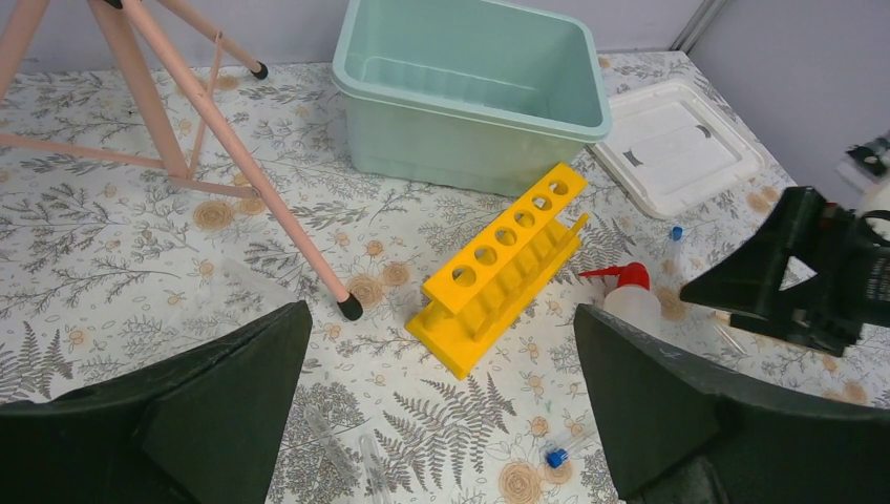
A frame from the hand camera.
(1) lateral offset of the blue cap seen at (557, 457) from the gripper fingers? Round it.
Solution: Right: 10cm
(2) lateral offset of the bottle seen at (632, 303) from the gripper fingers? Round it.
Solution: Right: 20cm
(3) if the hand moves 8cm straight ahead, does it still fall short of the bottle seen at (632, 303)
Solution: Yep
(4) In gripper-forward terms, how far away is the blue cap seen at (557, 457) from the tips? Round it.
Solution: 4cm
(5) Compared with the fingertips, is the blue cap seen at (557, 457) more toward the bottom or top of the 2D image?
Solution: Bottom
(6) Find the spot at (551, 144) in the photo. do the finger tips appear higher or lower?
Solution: Lower
